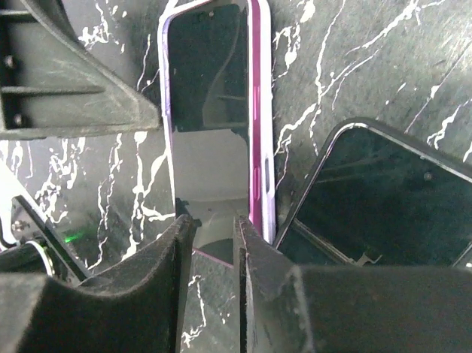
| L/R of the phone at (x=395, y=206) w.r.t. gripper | right |
